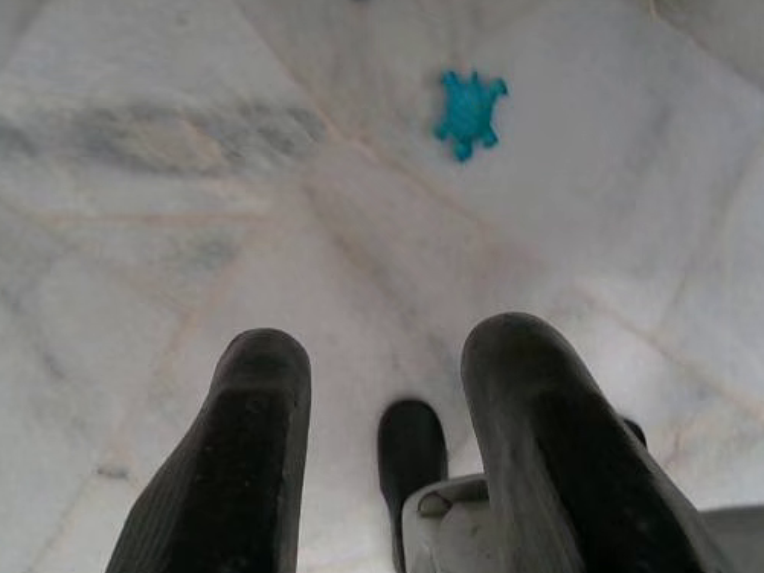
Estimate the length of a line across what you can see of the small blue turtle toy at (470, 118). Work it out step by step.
Physical size ≈ 9.2 cm
Opposite edges: (465, 161), (476, 72)
Apparent size = √((476 - 465)² + (161 - 72)²) = 90 px
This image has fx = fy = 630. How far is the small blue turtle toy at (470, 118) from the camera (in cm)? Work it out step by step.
Depth = focal length · physical size / apparent size = 630 · 9.2 / 90 = 64.4 cm
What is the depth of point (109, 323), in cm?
63.9
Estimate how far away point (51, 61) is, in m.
0.64
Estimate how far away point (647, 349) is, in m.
0.64
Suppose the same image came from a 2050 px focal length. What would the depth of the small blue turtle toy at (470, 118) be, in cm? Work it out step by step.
Depth = focal length · physical size / apparent size = 2050 · 9.2 / 90 = 209.6 cm
